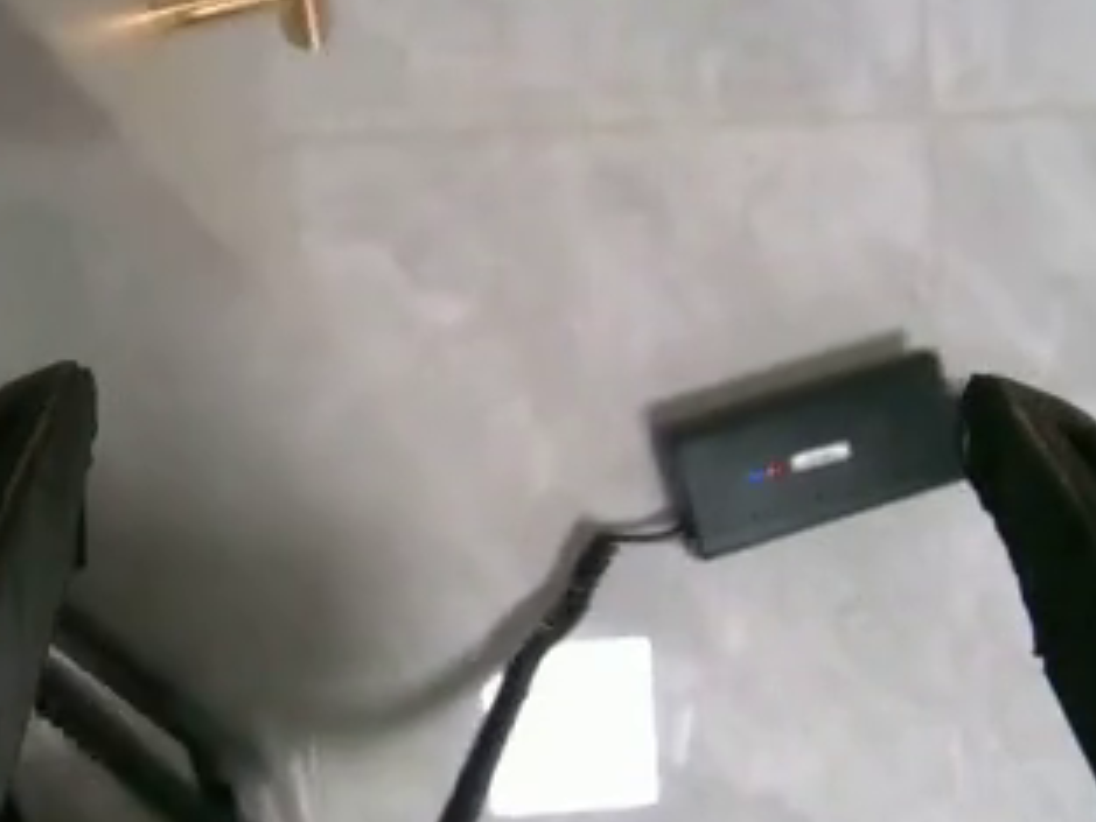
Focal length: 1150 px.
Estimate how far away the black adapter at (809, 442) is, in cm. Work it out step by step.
Actual size ≈ 9.8 cm
Opposite edges: (795, 383), (829, 519)
Size in the image = √((829 - 795)² + (519 - 383)²) = 140 px
Depth = focal length · actual size / size in the image = 1150 · 9.8 / 140 = 80.5 cm
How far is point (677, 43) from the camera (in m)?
0.822
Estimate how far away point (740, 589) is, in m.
0.827
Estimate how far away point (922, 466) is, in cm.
78.3
